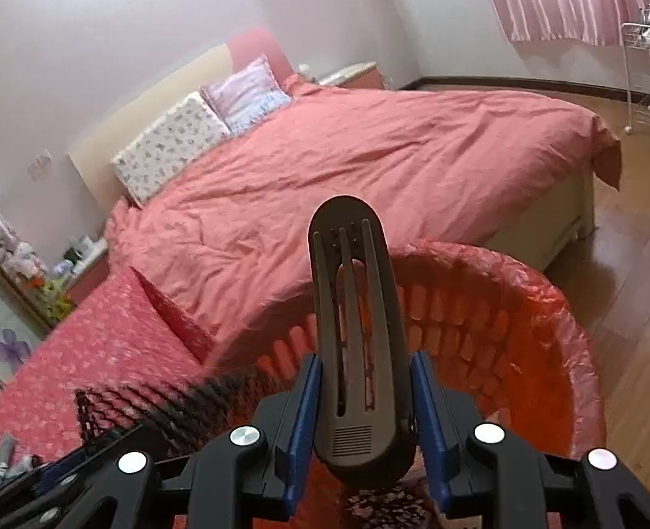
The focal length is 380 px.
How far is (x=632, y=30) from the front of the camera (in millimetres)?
1038

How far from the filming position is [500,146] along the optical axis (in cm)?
76.8

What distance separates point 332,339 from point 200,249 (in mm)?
990

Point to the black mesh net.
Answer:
(173, 404)

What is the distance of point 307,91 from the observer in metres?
2.00

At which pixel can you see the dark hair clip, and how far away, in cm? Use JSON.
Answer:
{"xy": [357, 337], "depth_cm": 11.7}

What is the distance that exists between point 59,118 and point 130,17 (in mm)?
718

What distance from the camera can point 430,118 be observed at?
1046 mm

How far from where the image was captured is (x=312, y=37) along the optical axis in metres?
2.29

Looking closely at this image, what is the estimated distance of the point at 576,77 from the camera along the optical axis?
167.7cm

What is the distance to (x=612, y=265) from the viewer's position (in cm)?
89.1

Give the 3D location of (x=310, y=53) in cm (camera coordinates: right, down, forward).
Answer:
(-13.5, -144.0, 232.2)

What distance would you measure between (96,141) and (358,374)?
7.574 ft

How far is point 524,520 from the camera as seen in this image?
46 mm

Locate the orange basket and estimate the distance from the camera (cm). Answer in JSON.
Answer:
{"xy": [554, 312], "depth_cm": 17.0}

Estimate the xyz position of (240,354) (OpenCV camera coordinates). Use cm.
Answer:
(-6.7, 7.0, 28.9)

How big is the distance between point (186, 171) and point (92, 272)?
75.8cm

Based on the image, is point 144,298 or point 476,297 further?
point 144,298

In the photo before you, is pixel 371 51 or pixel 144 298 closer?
pixel 144 298

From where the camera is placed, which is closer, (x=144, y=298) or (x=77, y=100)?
(x=144, y=298)
